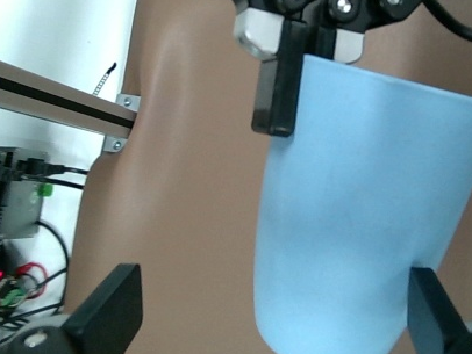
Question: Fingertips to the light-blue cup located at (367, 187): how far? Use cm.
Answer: 5.7 centimeters

